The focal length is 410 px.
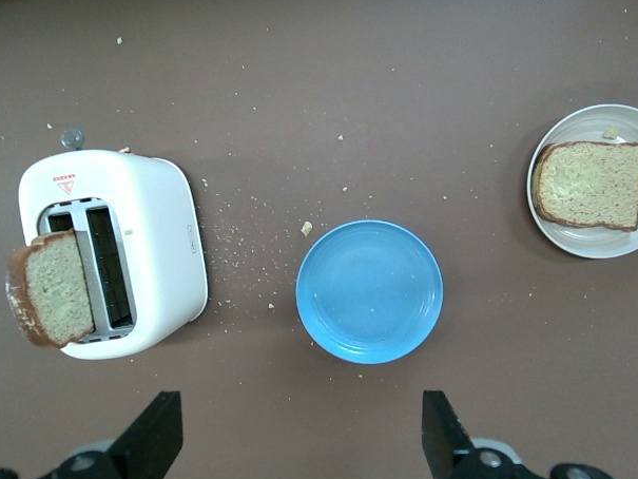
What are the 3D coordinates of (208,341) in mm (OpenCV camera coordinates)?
(-161, 148, 595)

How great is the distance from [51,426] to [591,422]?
0.801m

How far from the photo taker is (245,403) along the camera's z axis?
1.969ft

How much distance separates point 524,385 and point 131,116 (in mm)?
672

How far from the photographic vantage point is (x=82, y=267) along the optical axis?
1.420ft

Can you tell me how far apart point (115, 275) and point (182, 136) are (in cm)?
22.5

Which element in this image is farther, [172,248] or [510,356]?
[510,356]

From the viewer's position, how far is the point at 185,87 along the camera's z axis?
56.5cm

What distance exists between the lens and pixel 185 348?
1.964ft

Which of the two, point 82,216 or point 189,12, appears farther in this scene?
point 189,12

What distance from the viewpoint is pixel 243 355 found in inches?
23.38

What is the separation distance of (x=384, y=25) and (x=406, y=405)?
52.8 cm

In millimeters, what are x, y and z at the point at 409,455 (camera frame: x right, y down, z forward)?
(134, 318, 591)

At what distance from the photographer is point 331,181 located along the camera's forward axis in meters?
0.563

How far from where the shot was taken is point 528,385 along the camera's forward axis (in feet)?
1.869

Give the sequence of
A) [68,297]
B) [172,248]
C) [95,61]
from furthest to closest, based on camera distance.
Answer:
[95,61], [172,248], [68,297]

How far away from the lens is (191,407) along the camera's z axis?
607mm

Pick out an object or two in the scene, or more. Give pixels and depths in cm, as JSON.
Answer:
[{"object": "toaster", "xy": [147, 230], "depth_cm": 43.2}, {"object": "plate", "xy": [594, 247], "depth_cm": 53.5}]
